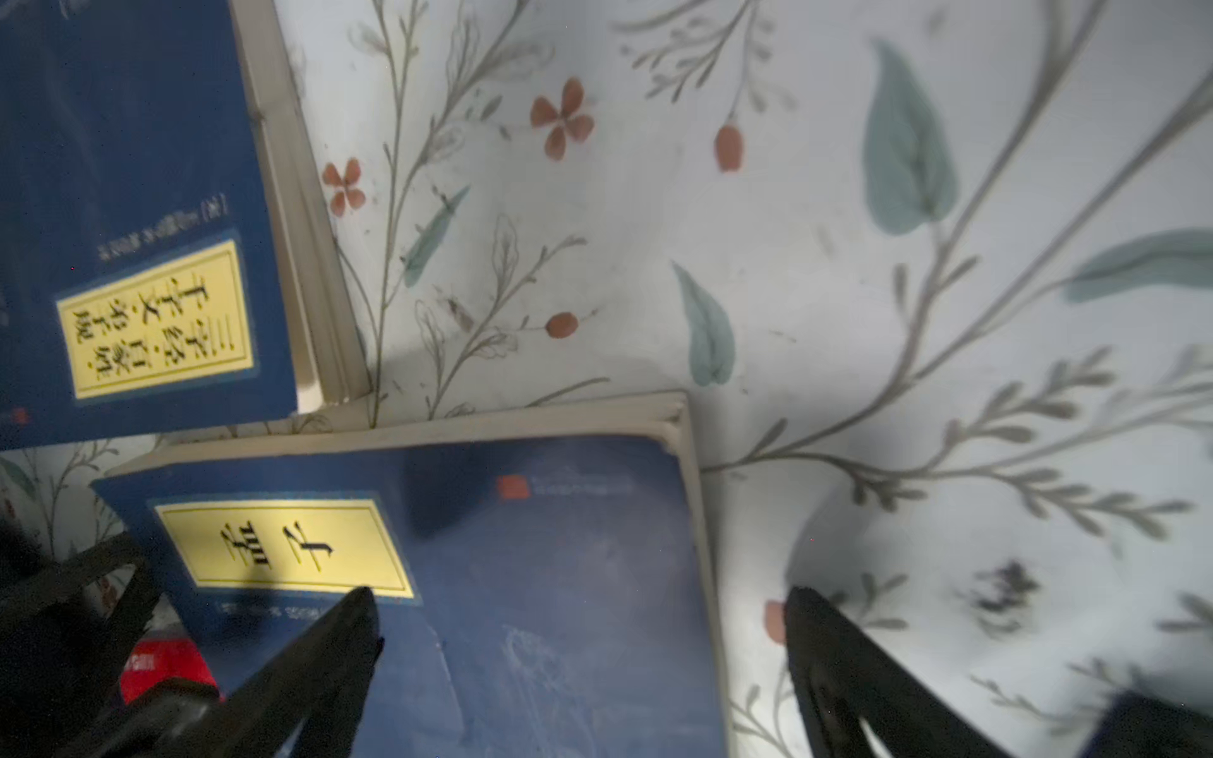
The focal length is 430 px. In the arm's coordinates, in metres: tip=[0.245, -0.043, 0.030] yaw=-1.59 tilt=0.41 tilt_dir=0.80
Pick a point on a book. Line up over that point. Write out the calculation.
Book: pixel (520, 530)
Going straight down, the gripper lands at: (585, 599)
Offset right in the picture: about -0.015 m
Offset up in the picture: about 0.015 m
Picture right, in the arm's axes = (cos(yaw), sin(yaw)) = (cos(-1.59), sin(-1.59)) = (-0.019, -1.000)
Picture up, in the arm's axes = (-sin(yaw), cos(yaw)) = (1.000, -0.019)
Move = offset right * picture right + offset up * picture up = -0.015 * (-0.019, -1.000) + 0.015 * (1.000, -0.019) = (0.015, 0.015) m
Target = tip + move = (0.245, -0.043) + (0.015, 0.015) = (0.260, -0.028) m
Length of the move = sqrt(0.015^2 + 0.015^2) = 0.021 m
Lined up already (within 0.02 m)? 0.021 >= 0.02, so no
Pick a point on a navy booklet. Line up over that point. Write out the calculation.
Navy booklet: pixel (179, 317)
Going straight down, the gripper lands at: (585, 599)
Offset right in the picture: about -0.118 m
Offset up in the picture: about 0.058 m
Picture right, in the arm's axes = (cos(yaw), sin(yaw)) = (cos(-1.59), sin(-1.59)) = (-0.019, -1.000)
Picture up, in the arm's axes = (-sin(yaw), cos(yaw)) = (1.000, -0.019)
Move = offset right * picture right + offset up * picture up = -0.118 * (-0.019, -1.000) + 0.058 * (1.000, -0.019) = (0.060, 0.117) m
Target = tip + move = (0.245, -0.043) + (0.060, 0.117) = (0.305, 0.074) m
Length of the move = sqrt(0.060^2 + 0.117^2) = 0.131 m
Lined up already (within 0.02 m)? 0.131 >= 0.02, so no
